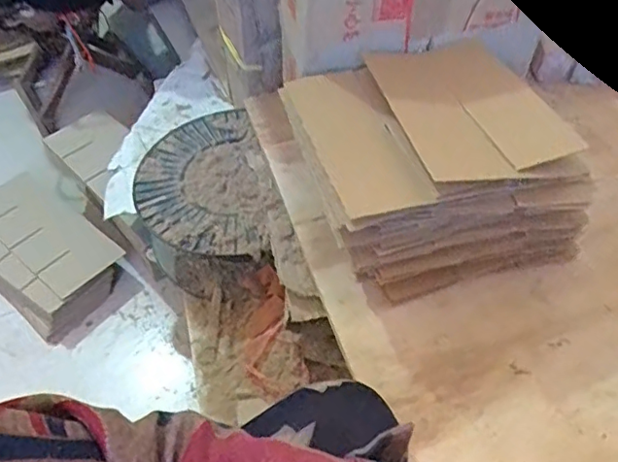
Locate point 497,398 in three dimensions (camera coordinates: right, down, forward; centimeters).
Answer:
(17.2, 15.3, 52.4)

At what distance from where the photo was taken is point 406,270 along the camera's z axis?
1.818 ft

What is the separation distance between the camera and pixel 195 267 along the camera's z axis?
0.748 meters

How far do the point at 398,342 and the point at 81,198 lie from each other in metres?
0.787

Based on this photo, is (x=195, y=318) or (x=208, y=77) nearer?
(x=195, y=318)

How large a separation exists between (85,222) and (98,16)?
544 millimetres

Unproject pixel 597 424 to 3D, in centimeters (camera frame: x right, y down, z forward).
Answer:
(25.3, 17.0, 50.6)

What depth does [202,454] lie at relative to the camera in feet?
0.920

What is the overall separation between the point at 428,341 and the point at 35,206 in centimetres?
81.2

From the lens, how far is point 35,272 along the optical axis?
0.996 metres

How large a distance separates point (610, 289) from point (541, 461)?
206 millimetres

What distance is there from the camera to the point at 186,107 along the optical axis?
3.230 ft

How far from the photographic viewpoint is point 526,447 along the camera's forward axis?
1.630 feet

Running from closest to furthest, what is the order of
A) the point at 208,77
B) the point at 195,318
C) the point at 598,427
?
the point at 598,427 < the point at 195,318 < the point at 208,77

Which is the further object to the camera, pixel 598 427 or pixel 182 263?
pixel 182 263

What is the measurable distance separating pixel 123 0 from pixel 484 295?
1162 mm

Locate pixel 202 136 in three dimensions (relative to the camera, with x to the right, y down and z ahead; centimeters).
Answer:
(-14.1, -12.6, 76.4)

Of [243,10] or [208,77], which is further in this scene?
[208,77]

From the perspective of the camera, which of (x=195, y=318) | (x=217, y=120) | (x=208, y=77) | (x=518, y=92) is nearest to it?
(x=518, y=92)

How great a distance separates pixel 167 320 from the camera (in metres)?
0.984

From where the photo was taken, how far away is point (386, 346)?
567 millimetres

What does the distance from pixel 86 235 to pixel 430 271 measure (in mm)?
675

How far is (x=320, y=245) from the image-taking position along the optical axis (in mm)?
641
